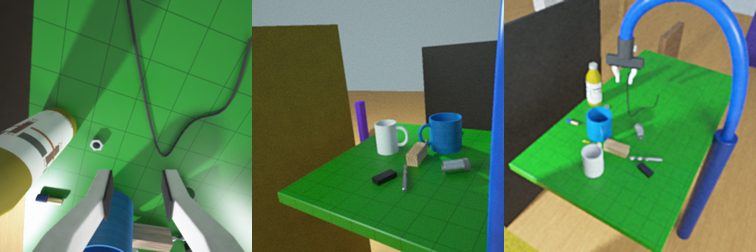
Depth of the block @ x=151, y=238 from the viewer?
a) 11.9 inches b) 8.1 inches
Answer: a
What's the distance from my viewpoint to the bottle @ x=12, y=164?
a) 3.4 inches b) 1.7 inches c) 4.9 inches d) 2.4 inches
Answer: c
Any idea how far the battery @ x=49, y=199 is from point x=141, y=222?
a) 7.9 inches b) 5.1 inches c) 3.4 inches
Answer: a
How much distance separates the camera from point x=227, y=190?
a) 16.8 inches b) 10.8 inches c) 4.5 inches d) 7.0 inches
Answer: b
